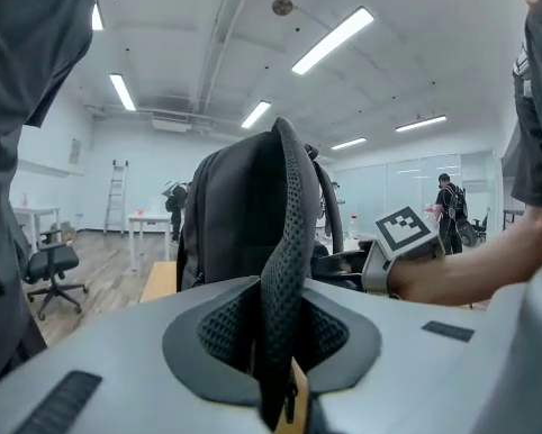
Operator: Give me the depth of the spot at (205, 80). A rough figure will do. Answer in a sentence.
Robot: The depth at the spot at (205, 80) is 2.7 m.
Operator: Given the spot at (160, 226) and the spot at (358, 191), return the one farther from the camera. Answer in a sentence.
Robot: In this photo, of the spot at (160, 226) and the spot at (358, 191), the more distant one is the spot at (358, 191).
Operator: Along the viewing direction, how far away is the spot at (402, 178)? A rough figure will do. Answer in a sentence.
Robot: Seen from the camera, the spot at (402, 178) lies at a depth of 4.4 m.
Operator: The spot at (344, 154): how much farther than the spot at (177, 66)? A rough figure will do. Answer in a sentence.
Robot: Relative to the spot at (177, 66), the spot at (344, 154) is further back by 3.8 m.
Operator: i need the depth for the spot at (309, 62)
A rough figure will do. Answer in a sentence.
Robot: As far as I can tell, the spot at (309, 62) is 1.6 m from the camera.
